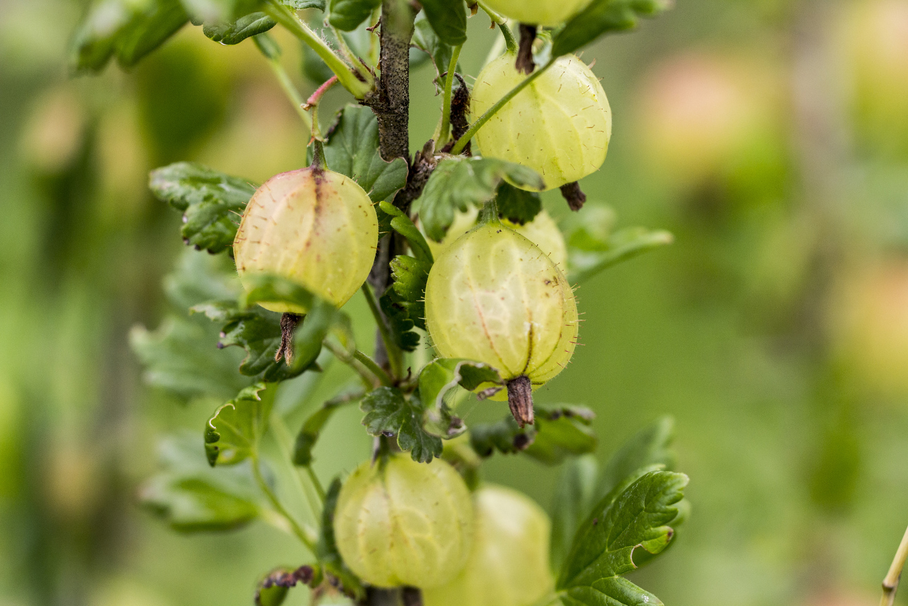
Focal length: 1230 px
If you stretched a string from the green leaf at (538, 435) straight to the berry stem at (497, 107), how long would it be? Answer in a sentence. The direct distance between the green leaf at (538, 435) and the berry stem at (497, 107) works out to 2.0 in.
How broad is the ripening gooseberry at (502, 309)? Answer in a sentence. The ripening gooseberry at (502, 309) measures 0.6 in across.
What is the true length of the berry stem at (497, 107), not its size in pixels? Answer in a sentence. Along its longest axis, the berry stem at (497, 107) measures 0.6 in.
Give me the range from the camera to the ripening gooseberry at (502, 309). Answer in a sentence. The ripening gooseberry at (502, 309) is at a depth of 5.3 in.
